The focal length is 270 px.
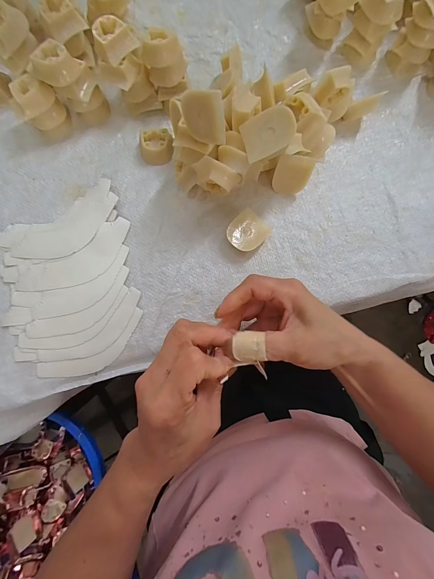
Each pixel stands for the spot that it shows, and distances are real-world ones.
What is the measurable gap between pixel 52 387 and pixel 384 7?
54.1 centimetres

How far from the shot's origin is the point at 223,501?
0.757 ft

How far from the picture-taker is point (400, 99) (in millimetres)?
339

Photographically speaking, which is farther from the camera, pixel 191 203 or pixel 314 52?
pixel 314 52

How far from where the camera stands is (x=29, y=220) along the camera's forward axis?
0.300 metres

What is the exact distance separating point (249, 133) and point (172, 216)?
118mm

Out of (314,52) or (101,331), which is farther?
(314,52)

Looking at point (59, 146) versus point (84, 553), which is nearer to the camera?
point (84, 553)

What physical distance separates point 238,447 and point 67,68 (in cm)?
42.9

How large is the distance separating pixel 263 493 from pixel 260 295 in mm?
171

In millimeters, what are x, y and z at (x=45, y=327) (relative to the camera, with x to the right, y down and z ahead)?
(-178, 39, 278)

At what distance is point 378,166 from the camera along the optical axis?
12.81 inches

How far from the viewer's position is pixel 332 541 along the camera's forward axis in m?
0.183

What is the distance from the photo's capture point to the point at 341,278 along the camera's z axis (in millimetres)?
305

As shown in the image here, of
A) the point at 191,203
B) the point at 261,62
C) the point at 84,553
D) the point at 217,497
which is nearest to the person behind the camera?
the point at 84,553

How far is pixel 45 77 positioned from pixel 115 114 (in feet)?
0.247

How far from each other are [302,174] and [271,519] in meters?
0.321

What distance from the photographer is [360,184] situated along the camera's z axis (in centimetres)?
32.2

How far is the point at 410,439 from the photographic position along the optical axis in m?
0.229

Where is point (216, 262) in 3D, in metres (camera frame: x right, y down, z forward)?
(-0.001, -0.031, 0.303)

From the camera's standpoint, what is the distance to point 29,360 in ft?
0.899

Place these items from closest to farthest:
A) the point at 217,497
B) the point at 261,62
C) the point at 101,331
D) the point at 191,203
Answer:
the point at 217,497
the point at 101,331
the point at 191,203
the point at 261,62

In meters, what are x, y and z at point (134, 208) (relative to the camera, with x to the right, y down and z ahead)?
(-0.095, -0.093, 0.307)
